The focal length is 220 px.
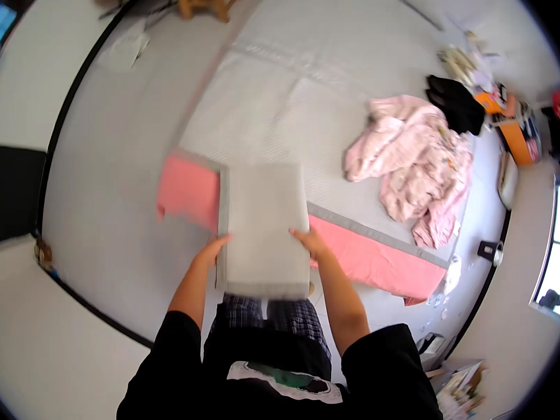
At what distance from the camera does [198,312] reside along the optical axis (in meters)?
0.410

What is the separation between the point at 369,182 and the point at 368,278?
0.413 metres

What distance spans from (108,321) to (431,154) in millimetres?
2173

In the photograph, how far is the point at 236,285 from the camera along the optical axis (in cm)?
53.2

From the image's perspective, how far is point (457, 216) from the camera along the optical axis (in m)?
0.857

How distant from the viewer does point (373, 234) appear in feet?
2.639

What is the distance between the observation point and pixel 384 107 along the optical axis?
2.350 feet

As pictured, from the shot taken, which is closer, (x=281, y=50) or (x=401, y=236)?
(x=281, y=50)

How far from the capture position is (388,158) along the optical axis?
738 millimetres

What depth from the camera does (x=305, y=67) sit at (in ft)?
2.382

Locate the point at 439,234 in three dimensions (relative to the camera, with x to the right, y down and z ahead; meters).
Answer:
(0.773, 0.122, 0.824)

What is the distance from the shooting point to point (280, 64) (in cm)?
68.8

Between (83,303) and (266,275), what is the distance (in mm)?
1631

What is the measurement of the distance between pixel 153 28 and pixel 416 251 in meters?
2.189

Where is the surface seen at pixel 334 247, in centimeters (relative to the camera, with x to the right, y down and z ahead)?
(20.9, 14.3, 79.6)

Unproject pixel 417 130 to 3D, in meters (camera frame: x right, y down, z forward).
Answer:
(0.603, -0.333, 0.744)

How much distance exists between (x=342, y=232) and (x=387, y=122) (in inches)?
18.29

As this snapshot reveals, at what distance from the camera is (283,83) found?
2.298ft

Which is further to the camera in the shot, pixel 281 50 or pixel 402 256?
pixel 402 256

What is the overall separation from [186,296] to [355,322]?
0.355m
